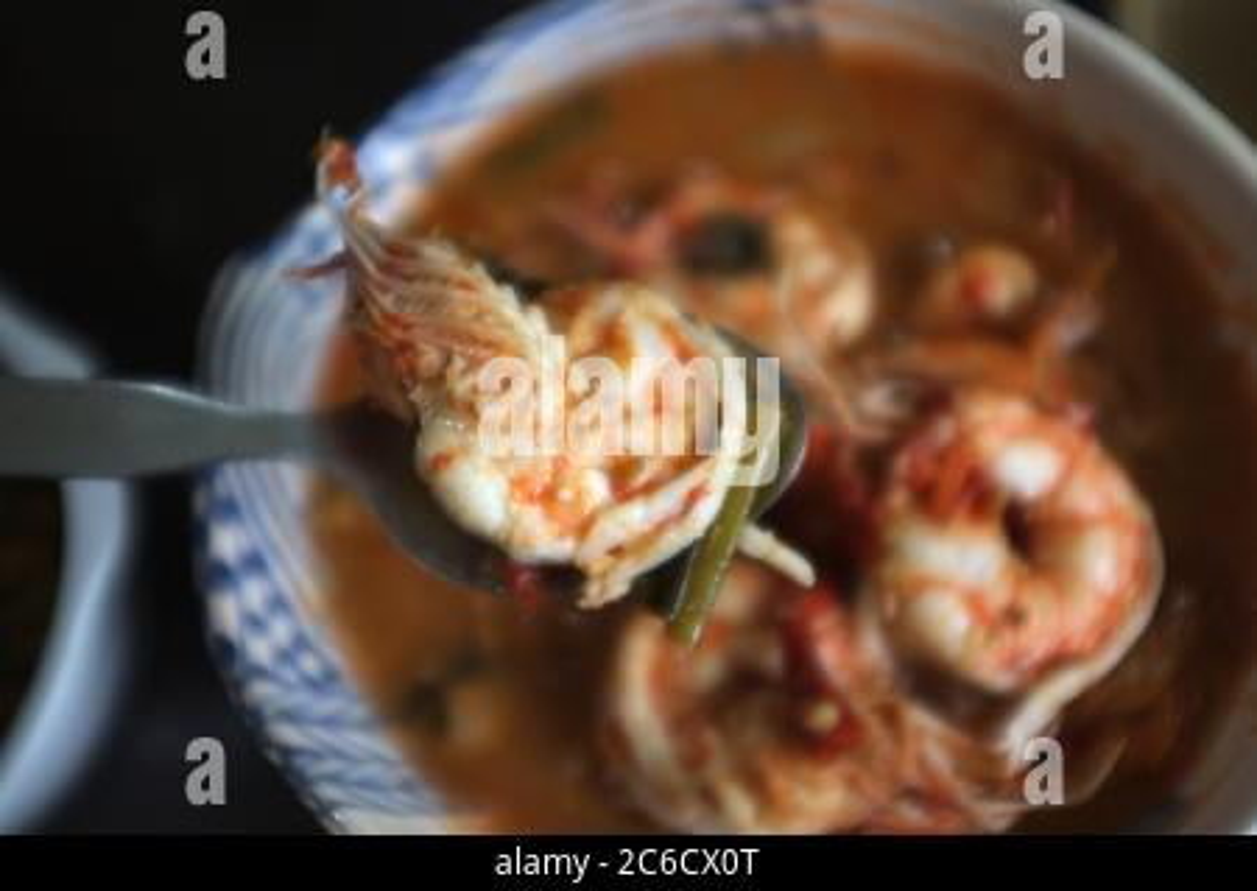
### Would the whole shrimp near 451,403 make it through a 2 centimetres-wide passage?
No

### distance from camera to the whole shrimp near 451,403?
28.8 centimetres

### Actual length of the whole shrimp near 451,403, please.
7.0 centimetres

